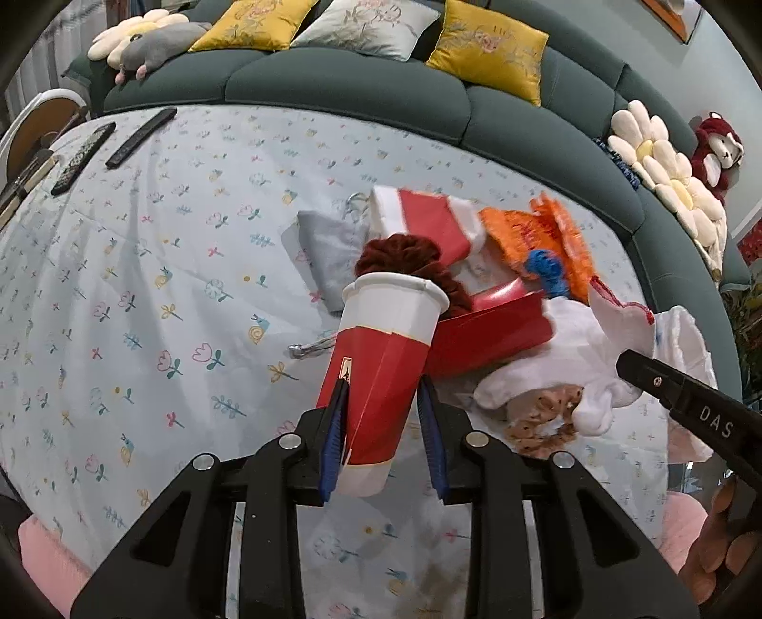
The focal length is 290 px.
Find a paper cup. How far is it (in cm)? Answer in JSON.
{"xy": [390, 316], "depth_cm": 10.1}
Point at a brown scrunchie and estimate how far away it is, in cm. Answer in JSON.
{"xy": [408, 254], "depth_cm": 18.8}
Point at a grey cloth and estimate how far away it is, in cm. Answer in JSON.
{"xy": [334, 244], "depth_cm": 21.7}
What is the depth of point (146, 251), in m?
0.197
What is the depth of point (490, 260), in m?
0.272
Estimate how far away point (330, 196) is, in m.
0.268
